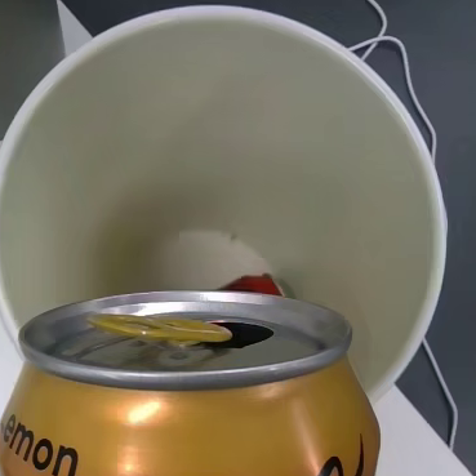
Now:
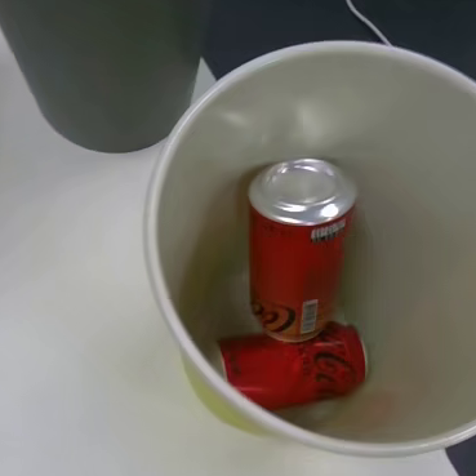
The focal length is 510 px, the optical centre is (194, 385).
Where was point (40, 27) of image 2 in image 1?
out of view
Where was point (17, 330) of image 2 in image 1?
out of view
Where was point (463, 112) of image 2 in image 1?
[292, 78]
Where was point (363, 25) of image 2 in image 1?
out of view
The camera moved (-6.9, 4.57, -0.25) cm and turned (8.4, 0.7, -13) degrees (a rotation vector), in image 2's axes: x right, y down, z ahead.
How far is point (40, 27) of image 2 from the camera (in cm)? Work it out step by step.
Match in image 1: out of view, so can't triangulate
Depth by eye ≈ 34.2 cm
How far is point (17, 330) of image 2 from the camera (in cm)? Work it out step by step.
Match in image 1: out of view, so can't triangulate
Depth by eye ≈ 44.3 cm
